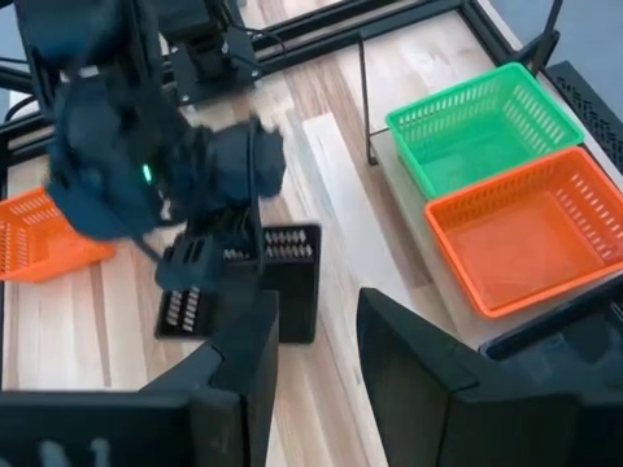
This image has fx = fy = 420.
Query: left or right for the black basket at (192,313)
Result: Left.
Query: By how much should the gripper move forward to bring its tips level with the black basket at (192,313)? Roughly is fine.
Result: Roughly 32 centimeters.
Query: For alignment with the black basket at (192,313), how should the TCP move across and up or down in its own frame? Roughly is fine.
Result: 11 centimeters left; 20 centimeters down.
